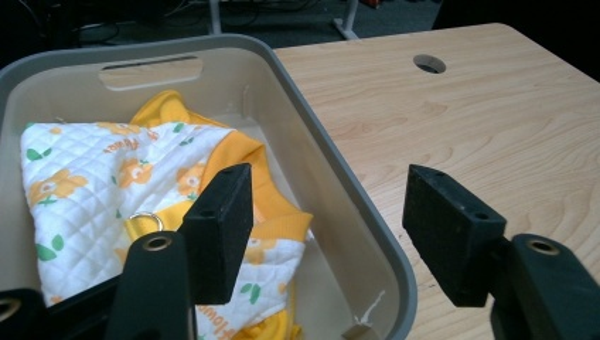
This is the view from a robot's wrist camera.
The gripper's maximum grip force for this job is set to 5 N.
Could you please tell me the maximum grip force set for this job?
The maximum grip force is set to 5 N.
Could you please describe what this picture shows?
A black two-fingered gripper is above a wooden table and a grey-beige plastic bin holding a white quilted cloth item with orange flowers and yellow-orange trim.
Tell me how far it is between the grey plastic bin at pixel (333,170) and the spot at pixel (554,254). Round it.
14 cm
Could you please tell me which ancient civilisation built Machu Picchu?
The Inca
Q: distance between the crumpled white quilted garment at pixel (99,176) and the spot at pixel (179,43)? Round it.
13 cm
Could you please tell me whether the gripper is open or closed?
The gripper is open.
